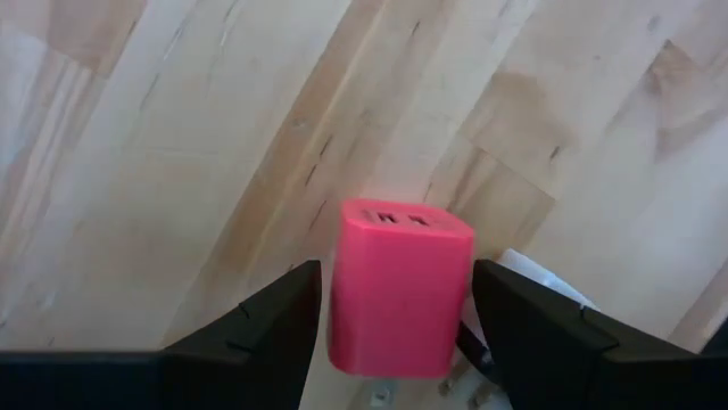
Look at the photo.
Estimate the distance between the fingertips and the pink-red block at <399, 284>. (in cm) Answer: 2.3 centimetres.
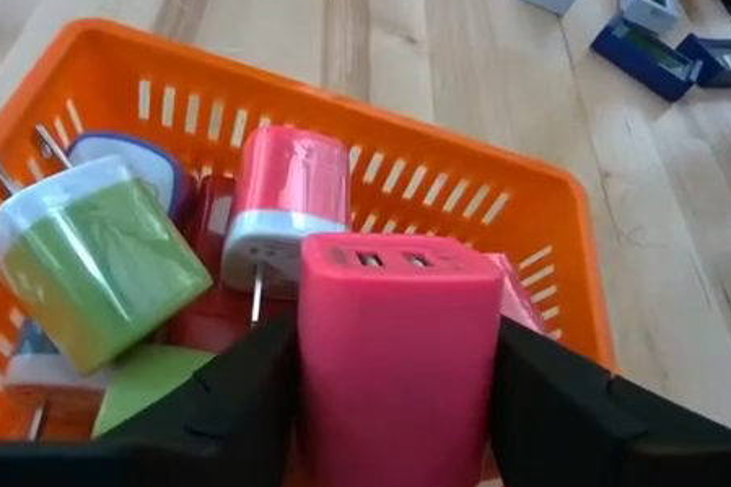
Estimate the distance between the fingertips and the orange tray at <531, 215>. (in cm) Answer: 7.8 centimetres.
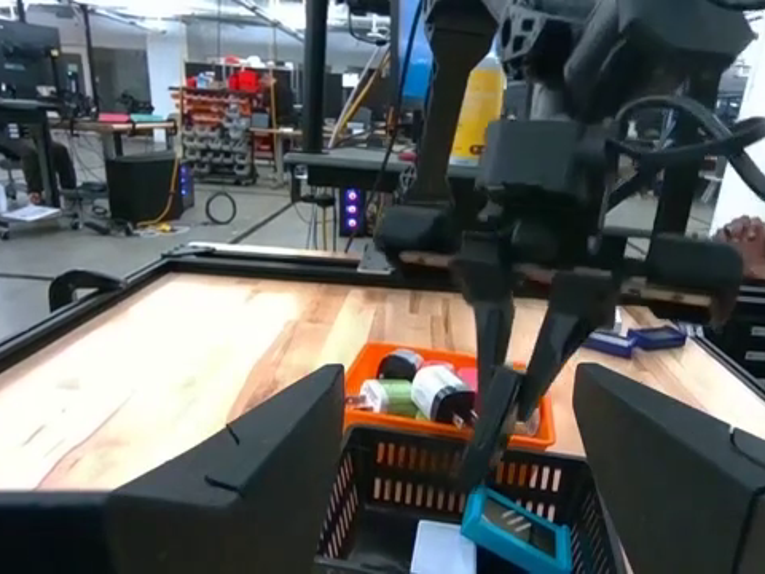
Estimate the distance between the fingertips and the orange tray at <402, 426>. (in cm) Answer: 23.1 centimetres.
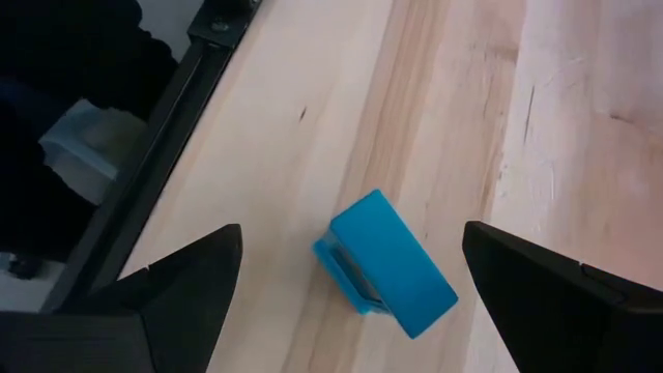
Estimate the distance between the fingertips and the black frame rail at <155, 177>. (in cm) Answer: 9.5 centimetres.
